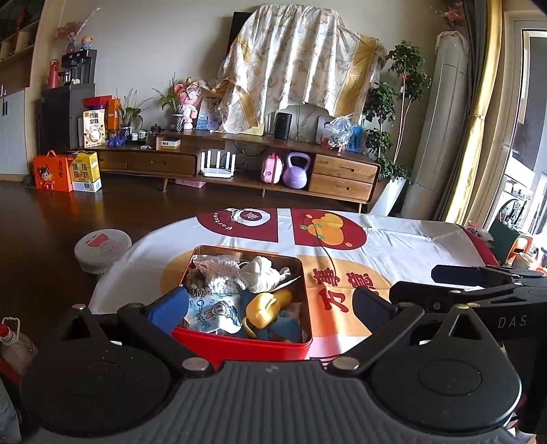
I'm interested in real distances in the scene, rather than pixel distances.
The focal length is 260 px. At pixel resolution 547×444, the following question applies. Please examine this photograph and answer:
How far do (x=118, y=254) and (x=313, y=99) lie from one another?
5.510ft

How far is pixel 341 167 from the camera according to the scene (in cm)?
181.6

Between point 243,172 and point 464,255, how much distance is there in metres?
1.72

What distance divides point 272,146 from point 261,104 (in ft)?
1.12

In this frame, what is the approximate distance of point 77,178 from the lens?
64.58 inches

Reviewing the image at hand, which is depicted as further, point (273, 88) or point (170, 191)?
point (170, 191)

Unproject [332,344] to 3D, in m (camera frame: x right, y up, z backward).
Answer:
(0.094, -0.176, -0.352)

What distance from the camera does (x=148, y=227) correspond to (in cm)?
147.6

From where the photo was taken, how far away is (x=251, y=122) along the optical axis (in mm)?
1870

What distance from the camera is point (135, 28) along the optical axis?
147.2cm

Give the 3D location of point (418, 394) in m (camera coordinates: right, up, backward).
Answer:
(0.033, -0.037, -0.040)

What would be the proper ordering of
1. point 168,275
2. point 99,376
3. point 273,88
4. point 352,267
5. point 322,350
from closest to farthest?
point 99,376 < point 322,350 < point 168,275 < point 352,267 < point 273,88

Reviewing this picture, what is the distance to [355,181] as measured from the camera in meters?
1.86

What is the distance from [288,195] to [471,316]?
2.06m

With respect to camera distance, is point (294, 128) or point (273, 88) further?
point (294, 128)

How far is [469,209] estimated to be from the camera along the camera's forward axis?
161.7 centimetres

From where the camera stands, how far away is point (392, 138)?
6.097 ft

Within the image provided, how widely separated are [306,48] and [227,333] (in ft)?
6.61

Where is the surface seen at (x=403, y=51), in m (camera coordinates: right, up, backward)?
(0.992, 1.314, -1.379)

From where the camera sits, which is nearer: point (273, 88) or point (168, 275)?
point (168, 275)

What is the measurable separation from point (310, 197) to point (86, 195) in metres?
1.86

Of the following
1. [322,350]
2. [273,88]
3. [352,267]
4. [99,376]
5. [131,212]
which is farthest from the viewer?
[273,88]

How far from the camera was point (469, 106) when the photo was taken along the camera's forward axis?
137.8 cm
